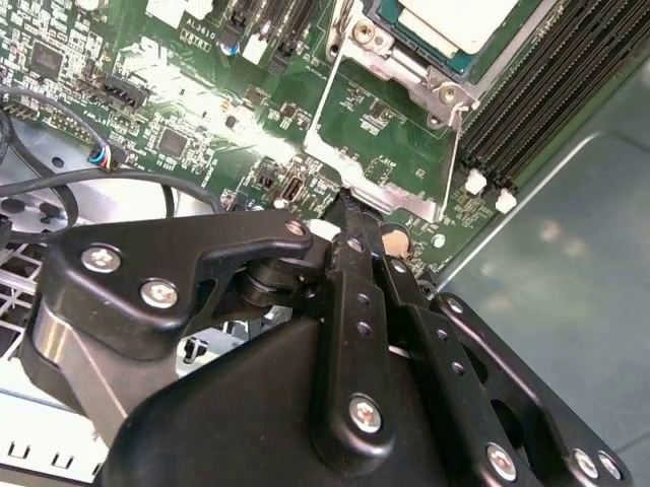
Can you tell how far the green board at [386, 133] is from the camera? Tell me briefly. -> The green board at [386, 133] lies at roughly 19.1cm from the camera.
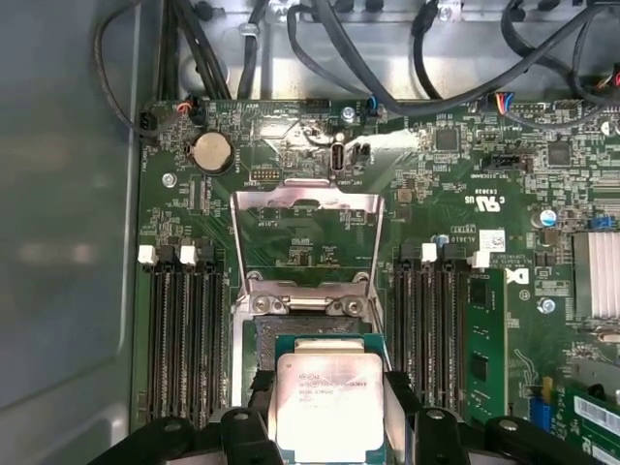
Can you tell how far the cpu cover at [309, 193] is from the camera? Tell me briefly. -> The cpu cover at [309, 193] lies at roughly 19.7cm from the camera.
